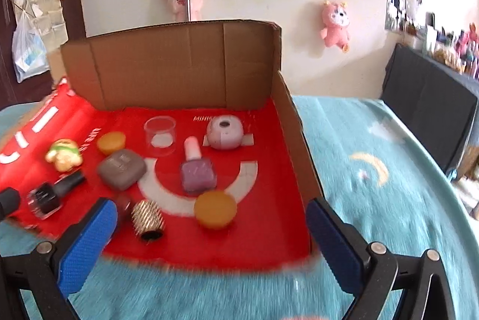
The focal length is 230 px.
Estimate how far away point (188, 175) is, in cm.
22.3
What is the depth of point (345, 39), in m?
0.917
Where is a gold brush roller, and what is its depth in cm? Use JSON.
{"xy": [148, 218], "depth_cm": 17.6}
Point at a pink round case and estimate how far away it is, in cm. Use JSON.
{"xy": [225, 132], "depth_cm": 27.4}
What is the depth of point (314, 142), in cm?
29.0
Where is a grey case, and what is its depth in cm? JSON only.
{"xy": [122, 168], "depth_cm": 22.8}
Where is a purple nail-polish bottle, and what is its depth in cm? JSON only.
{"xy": [197, 171], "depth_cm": 22.5}
